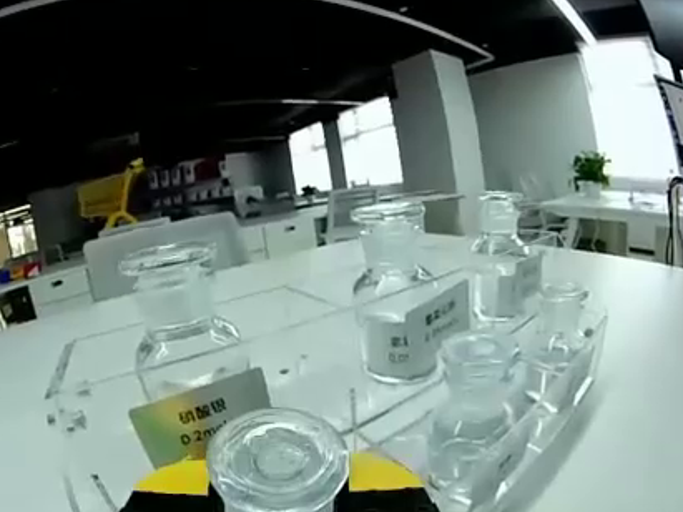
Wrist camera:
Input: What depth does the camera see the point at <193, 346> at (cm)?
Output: 11.6 cm
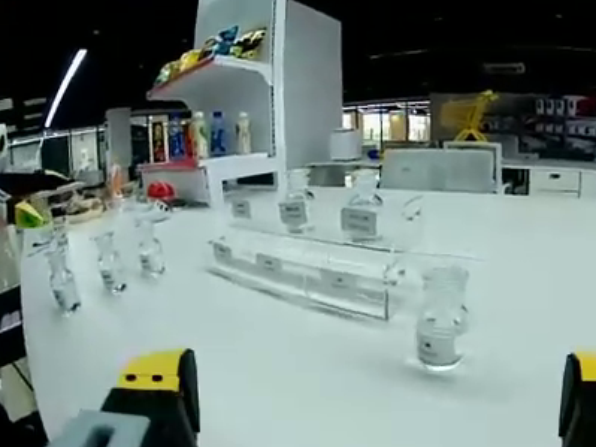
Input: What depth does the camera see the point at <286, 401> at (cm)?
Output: 23.6 cm
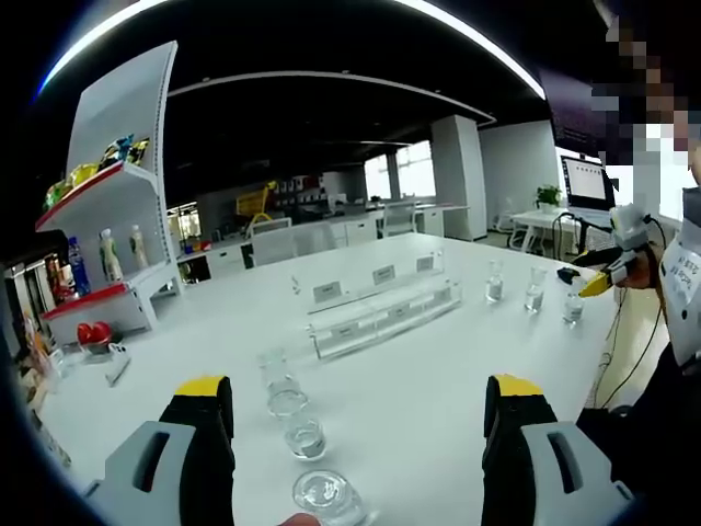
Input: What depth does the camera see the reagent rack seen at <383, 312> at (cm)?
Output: 41.5 cm
